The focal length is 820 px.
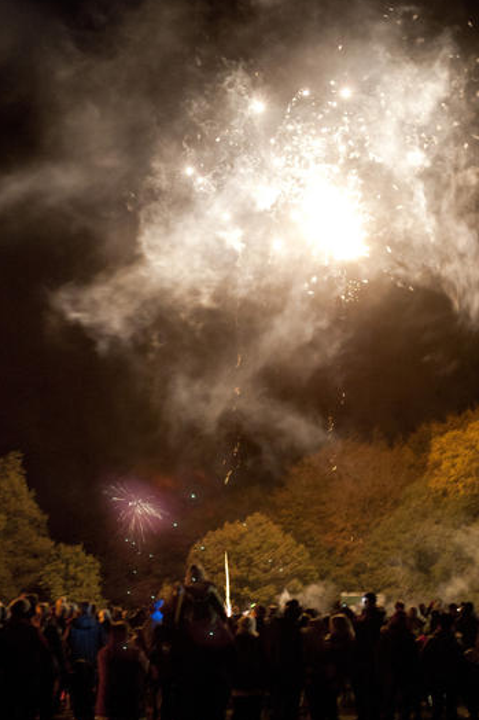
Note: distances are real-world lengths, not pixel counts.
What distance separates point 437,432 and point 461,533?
1107 cm

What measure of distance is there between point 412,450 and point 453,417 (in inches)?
149

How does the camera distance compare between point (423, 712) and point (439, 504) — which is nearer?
point (423, 712)

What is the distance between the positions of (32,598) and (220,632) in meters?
6.84

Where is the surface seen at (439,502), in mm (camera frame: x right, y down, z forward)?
(10871, 7732, 44350)

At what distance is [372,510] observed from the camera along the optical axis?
2051 inches

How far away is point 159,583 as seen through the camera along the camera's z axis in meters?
68.5

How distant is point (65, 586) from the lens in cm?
5374

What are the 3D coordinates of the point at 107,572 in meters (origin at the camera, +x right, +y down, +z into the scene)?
(-11.43, 18.44, 70.81)

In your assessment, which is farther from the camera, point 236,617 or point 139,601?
point 139,601

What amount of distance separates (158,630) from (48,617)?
21.8 ft

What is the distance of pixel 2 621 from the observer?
11.8 metres

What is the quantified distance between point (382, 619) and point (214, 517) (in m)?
52.3

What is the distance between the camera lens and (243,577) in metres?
54.5

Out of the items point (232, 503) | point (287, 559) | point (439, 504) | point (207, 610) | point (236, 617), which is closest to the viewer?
point (207, 610)

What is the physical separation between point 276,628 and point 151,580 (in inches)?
2393

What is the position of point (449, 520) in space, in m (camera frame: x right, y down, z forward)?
(10.87, 8.30, 42.31)

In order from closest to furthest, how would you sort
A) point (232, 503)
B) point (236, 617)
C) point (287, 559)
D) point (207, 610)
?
point (207, 610), point (236, 617), point (287, 559), point (232, 503)

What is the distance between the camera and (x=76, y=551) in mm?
55647

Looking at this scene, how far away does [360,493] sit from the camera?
52864 millimetres

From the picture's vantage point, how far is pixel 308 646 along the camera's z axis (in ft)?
33.2

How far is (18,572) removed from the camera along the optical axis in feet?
172

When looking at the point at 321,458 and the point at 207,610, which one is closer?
the point at 207,610
